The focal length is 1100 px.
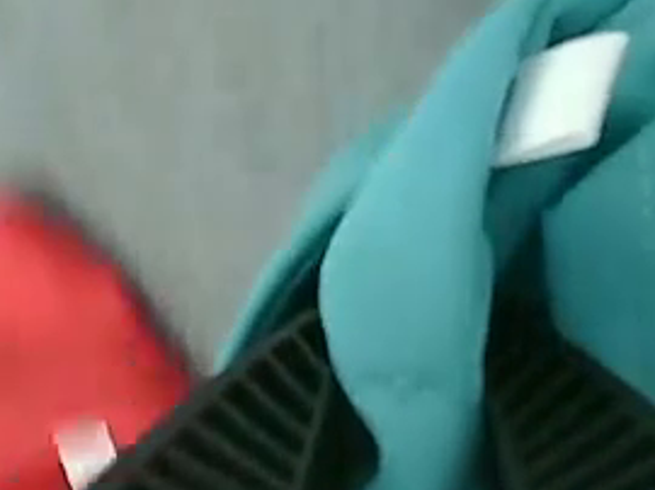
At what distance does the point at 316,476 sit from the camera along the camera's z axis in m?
0.108

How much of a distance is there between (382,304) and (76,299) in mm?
222

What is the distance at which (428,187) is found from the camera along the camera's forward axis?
0.356ft

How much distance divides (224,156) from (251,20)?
0.124 ft

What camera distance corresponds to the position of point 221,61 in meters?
0.304

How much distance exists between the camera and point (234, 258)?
311 millimetres

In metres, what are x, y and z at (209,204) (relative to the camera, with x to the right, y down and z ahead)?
(-0.032, -0.011, 0.311)

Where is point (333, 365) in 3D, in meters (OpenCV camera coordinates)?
(0.001, 0.012, 0.117)

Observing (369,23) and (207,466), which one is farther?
(369,23)

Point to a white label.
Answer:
(556, 100)

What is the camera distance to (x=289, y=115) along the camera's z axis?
0.300m

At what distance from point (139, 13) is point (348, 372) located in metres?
0.216

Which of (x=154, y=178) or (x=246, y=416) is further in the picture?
(x=154, y=178)

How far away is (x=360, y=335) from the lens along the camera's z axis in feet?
0.370

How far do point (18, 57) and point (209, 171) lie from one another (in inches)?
2.55

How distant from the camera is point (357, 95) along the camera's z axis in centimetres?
29.3

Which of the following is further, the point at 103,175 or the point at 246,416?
the point at 103,175

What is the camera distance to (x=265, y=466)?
0.105 m
